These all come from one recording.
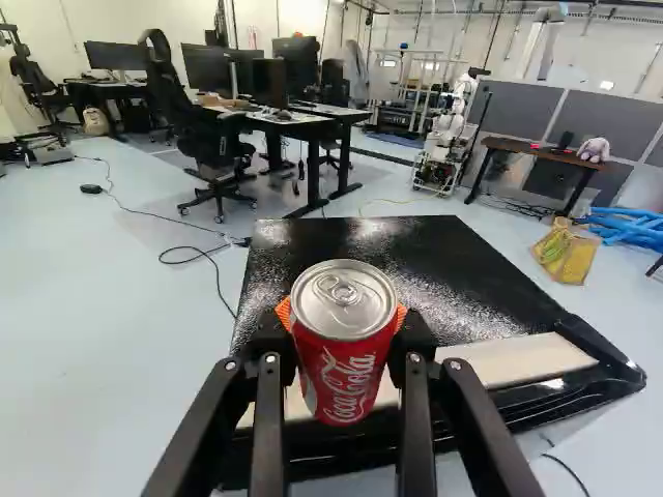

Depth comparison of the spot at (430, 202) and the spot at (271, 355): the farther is the spot at (430, 202).
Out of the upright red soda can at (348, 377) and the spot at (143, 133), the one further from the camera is the spot at (143, 133).
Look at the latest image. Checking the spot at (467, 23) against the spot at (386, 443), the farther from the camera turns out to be the spot at (467, 23).
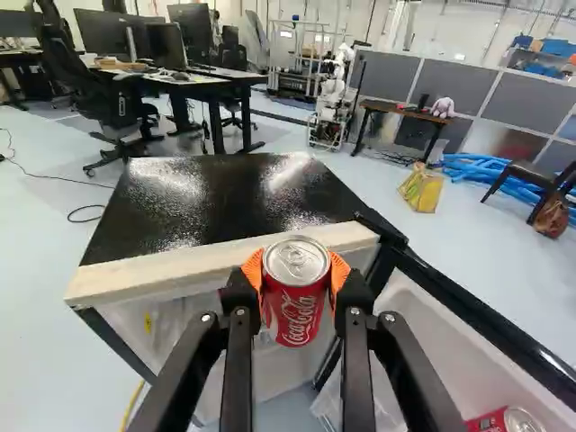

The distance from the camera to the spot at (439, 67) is 2.6m.
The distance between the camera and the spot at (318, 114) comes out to 2.9m.
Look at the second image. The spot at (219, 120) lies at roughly 2.0m from the camera.
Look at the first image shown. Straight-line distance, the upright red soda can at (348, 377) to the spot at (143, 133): 5.9m.
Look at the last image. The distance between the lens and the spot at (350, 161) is 2.8m.
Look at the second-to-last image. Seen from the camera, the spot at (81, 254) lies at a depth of 1.6m.
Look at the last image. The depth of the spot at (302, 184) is 0.5m.
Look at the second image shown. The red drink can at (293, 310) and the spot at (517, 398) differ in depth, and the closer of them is the red drink can at (293, 310).
